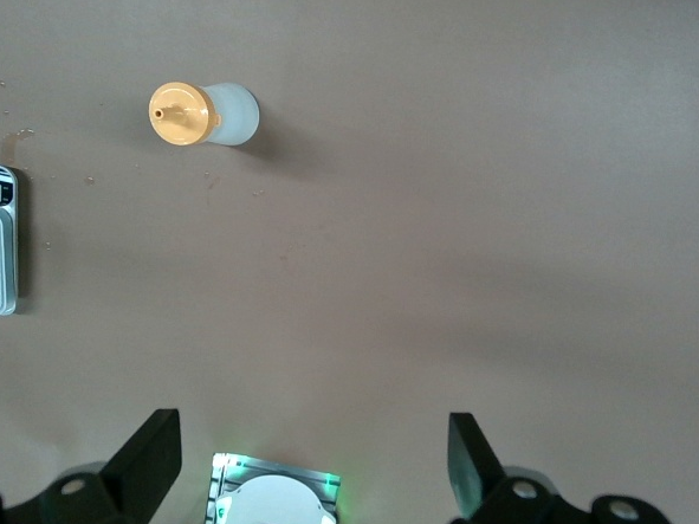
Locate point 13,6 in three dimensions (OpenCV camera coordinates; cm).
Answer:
(-38.5, -29.3, 51.6)

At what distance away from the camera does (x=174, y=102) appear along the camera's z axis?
15.27 inches

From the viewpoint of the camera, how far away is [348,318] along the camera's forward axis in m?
0.62

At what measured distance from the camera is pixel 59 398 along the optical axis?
67.7 cm

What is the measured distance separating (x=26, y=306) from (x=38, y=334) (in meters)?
0.04

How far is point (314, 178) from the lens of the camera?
0.56 metres

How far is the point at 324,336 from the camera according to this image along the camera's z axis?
2.064ft

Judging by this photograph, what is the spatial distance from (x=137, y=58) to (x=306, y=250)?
302 mm

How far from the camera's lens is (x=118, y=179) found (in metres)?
0.57

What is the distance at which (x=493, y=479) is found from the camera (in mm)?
114

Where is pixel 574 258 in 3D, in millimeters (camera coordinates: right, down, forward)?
(287, -5, 582)

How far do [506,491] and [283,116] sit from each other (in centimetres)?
50.6

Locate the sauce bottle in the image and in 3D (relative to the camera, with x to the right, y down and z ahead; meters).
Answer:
[205,115], at (-0.124, -0.126, 0.390)

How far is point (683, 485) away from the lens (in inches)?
26.84

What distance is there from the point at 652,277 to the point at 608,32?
0.30 meters

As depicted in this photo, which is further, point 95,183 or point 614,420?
point 614,420

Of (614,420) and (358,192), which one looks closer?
(358,192)

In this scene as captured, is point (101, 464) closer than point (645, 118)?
No
